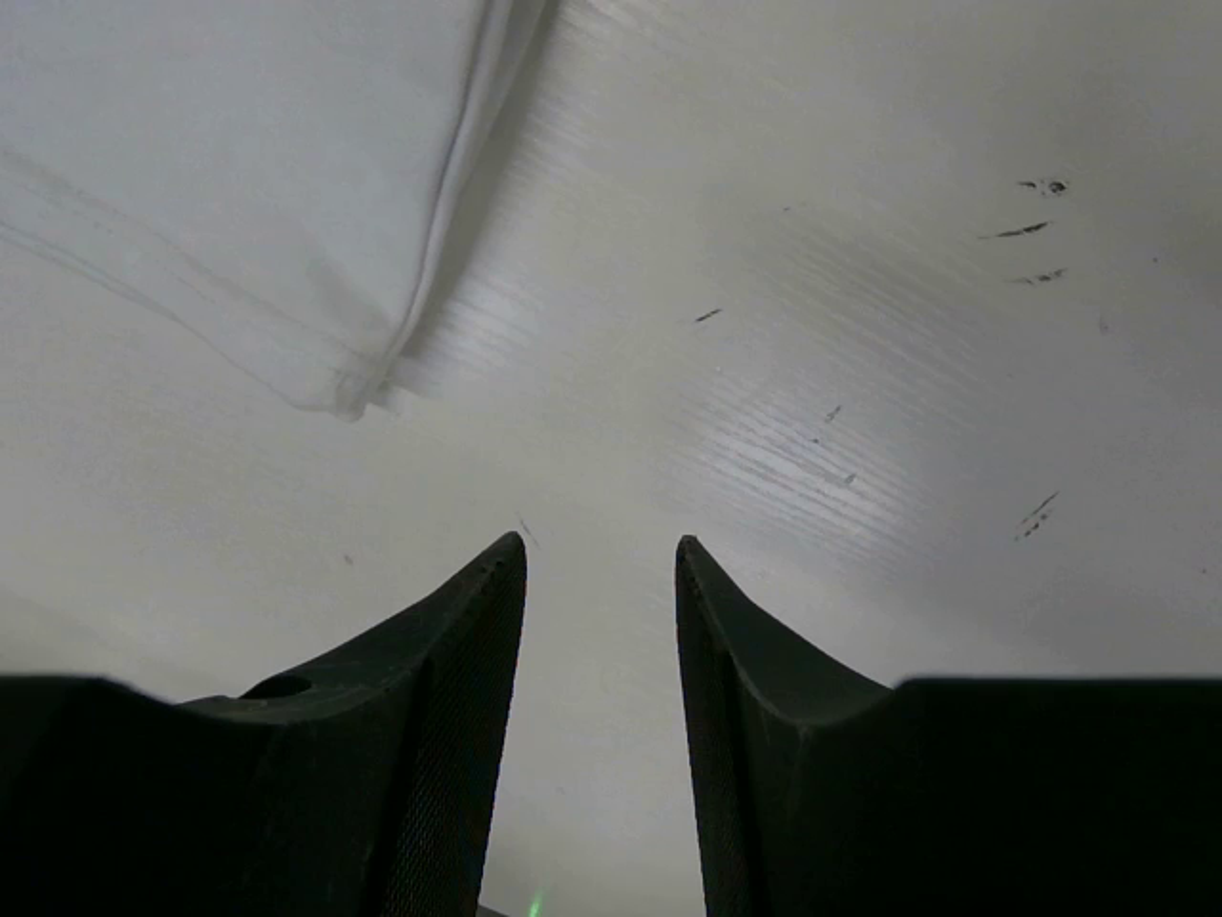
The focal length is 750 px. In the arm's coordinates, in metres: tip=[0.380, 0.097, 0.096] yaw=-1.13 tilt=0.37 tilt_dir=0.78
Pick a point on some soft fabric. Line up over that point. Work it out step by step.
Soft fabric: at (243, 163)
Going straight down, the gripper lands at: (646, 380)
Error right in the picture ≈ -0.110 m
Error up in the picture ≈ 0.060 m
Picture right, in the arm's axes = (cos(yaw), sin(yaw)) = (cos(-1.13), sin(-1.13)) = (0.427, -0.904)
Picture up, in the arm's axes = (-sin(yaw), cos(yaw)) = (0.904, 0.427)
Move = error right × picture right + error up × picture up = -0.110 × (0.427, -0.904) + 0.060 × (0.904, 0.427) = (0.007, 0.125) m
Goal = tip + move = (0.380, 0.097) + (0.007, 0.125) = (0.387, 0.222) m
Distance to move = √(0.007² + 0.125²) = 0.125 m
Lined up before the move (within 0.02 m)? 0.125 ≥ 0.02, so no
